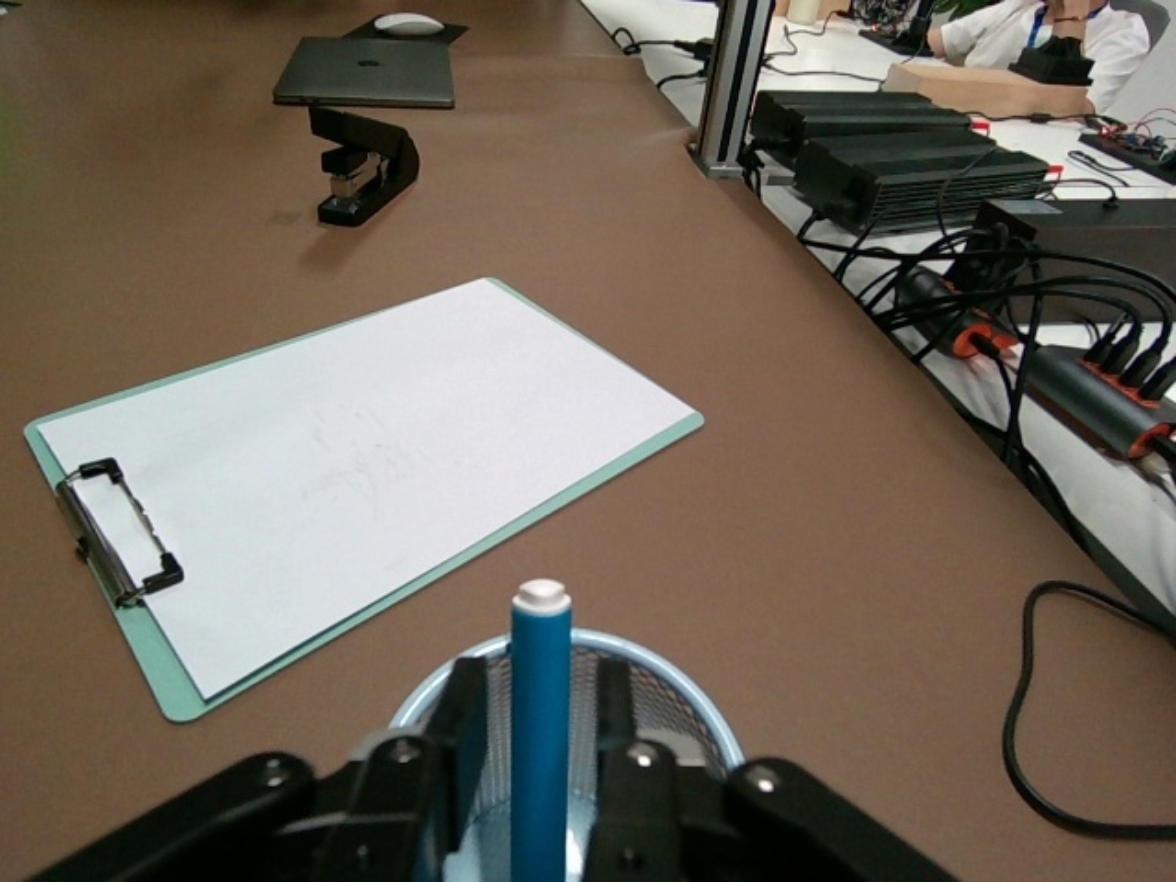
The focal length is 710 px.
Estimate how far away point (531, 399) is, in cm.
43.3
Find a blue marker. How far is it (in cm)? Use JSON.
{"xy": [541, 614], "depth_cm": 17.2}
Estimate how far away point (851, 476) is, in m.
0.409
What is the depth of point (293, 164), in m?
0.696
